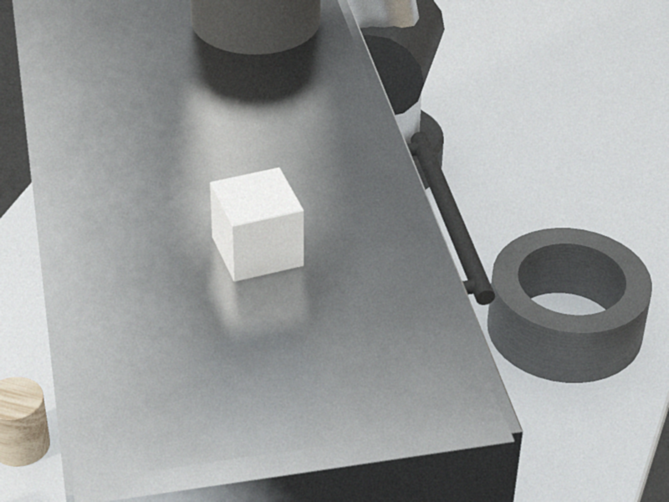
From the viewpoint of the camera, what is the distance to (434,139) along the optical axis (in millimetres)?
1268

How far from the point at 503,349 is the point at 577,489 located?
0.423ft

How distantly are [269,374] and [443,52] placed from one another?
0.76 m

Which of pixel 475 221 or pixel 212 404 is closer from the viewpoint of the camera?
pixel 212 404

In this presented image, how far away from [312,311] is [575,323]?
1.258ft

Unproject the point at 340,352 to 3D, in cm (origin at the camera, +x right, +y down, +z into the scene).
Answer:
(0.3, 4.6, 72.7)

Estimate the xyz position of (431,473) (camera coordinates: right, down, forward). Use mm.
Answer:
(42, 95, 688)

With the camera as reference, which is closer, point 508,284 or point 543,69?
point 508,284

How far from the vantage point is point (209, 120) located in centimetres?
86.2

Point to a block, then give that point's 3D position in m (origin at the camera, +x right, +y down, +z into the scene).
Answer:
(257, 224), at (-0.036, -0.012, 0.745)

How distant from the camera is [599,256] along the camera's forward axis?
3.773 ft

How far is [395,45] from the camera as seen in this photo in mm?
1173

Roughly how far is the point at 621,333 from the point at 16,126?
73.15 inches

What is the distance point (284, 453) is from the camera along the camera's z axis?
679 mm

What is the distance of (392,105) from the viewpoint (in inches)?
47.56

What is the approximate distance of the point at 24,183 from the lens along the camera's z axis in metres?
2.65

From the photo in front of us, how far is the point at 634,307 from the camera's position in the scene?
3.614ft

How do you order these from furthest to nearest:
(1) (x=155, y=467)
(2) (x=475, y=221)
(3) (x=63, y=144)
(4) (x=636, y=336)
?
(2) (x=475, y=221)
(4) (x=636, y=336)
(3) (x=63, y=144)
(1) (x=155, y=467)
